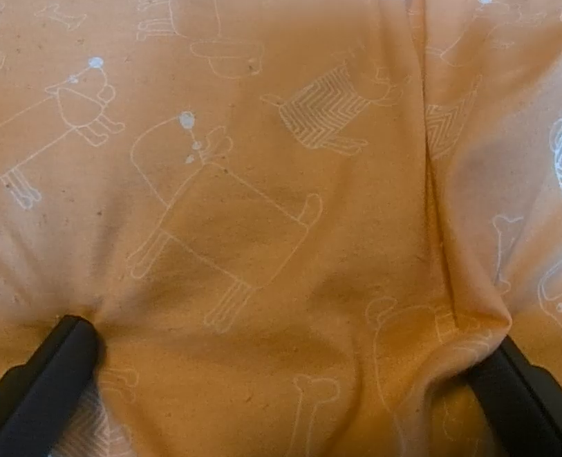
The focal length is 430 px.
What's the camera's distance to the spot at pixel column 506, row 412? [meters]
0.077 meters
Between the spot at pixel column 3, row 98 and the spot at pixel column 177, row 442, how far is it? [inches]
4.0 inches
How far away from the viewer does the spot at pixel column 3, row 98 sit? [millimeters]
97 millimeters
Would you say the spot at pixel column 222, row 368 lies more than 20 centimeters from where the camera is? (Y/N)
N
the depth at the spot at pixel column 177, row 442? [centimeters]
9.2 centimeters
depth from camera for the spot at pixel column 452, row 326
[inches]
3.7 inches
